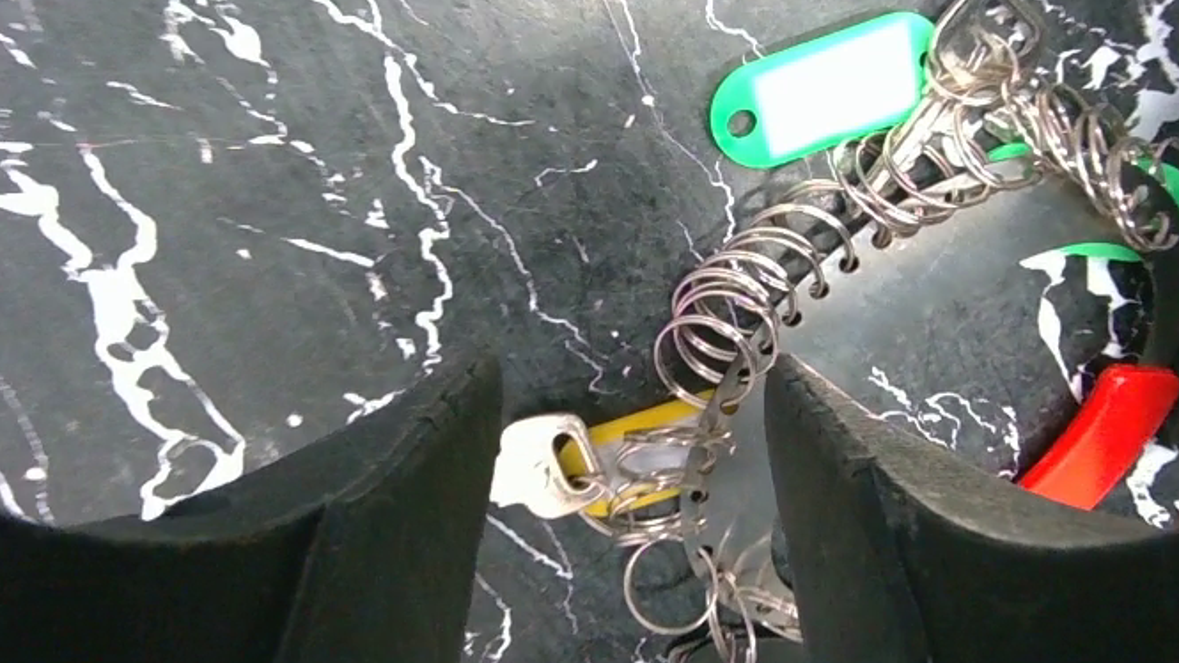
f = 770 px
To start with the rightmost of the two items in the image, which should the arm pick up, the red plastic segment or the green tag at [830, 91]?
the red plastic segment
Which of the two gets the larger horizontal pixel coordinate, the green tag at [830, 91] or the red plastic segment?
the red plastic segment
